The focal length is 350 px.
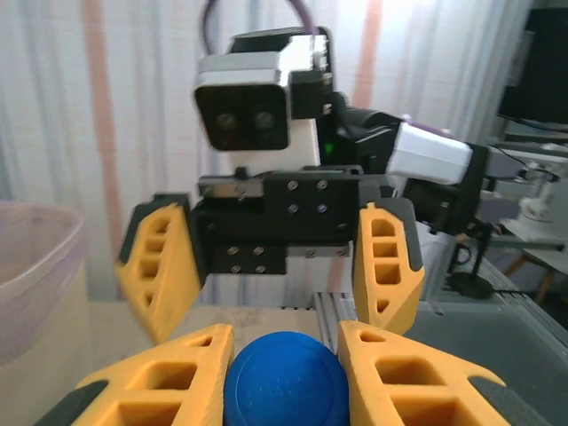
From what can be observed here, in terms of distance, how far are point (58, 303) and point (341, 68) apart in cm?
62.2

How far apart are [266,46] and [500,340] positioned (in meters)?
0.836

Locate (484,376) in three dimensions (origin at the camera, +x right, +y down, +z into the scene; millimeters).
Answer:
(37, 30, 63)

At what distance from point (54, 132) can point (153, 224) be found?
27.53 inches

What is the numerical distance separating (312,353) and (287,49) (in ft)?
0.433

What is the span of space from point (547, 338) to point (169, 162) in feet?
3.048

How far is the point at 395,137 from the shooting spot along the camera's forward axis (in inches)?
12.14

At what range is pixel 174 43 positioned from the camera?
659 millimetres

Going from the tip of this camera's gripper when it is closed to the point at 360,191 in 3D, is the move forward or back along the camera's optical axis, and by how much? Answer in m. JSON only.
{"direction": "forward", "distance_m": 0.080}

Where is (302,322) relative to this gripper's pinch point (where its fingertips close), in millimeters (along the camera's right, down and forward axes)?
(48, 217, 683)

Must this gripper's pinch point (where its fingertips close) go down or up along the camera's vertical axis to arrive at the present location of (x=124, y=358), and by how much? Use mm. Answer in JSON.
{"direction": "down", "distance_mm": 243}

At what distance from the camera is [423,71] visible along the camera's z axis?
0.694m

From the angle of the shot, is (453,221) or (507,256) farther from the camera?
(507,256)

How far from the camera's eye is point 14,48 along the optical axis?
2.134 feet

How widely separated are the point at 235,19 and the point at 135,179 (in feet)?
1.279

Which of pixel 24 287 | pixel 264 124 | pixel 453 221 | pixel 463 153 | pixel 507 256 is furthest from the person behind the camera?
pixel 507 256

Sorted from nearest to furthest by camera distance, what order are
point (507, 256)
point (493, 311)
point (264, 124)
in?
point (264, 124)
point (493, 311)
point (507, 256)

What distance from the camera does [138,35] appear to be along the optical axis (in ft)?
2.134

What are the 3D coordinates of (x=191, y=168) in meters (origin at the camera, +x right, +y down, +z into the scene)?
(-0.194, -0.093, 0.753)

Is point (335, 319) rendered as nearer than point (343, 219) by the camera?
No

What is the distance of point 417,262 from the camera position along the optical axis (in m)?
0.147

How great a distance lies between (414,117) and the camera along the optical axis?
0.729m

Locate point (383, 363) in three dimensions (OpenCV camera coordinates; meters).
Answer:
(0.021, 0.031, 0.071)

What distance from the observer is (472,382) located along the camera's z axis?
60 mm

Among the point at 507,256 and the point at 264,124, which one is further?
the point at 507,256

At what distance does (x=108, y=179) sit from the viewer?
0.755m

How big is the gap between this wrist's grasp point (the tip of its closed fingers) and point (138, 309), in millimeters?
78
